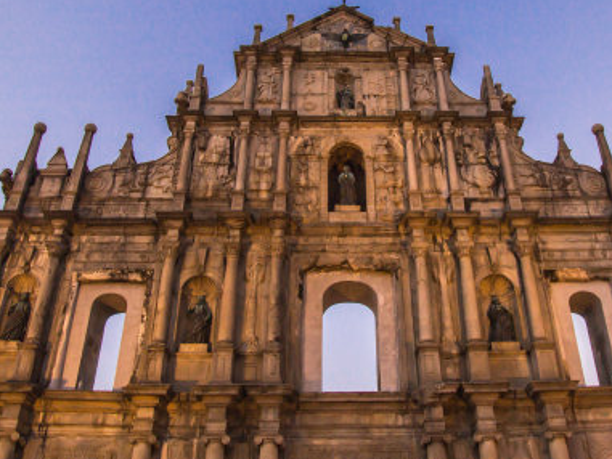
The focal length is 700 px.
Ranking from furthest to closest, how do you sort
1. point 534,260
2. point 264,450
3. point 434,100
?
point 434,100 > point 534,260 > point 264,450

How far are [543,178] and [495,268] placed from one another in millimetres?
2988

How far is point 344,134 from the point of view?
54.7ft

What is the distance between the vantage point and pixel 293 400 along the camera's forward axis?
40.4 feet

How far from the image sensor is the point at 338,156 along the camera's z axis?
16.9 metres

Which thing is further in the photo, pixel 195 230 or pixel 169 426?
pixel 195 230

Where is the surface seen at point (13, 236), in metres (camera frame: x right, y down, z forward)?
(-6.03, 0.14, 14.87)

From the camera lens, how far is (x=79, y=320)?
46.2 feet

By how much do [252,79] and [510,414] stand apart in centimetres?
1022

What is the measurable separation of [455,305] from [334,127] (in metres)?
5.57

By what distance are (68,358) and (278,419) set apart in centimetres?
444

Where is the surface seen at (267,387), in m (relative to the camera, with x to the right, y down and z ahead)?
(-0.66, 2.73, 12.16)

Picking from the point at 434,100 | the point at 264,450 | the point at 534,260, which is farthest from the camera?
the point at 434,100

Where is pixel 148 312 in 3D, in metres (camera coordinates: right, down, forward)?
(-3.07, 1.61, 13.92)

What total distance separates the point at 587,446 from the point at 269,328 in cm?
606

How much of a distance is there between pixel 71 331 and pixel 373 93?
8976 mm

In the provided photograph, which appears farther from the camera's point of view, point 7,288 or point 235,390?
point 7,288

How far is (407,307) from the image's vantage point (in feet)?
44.7

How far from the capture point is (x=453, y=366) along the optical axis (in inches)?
504

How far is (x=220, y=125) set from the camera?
16.9 m

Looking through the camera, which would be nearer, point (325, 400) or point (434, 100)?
point (325, 400)

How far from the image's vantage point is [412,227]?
14.4 meters

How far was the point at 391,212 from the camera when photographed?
49.8 feet
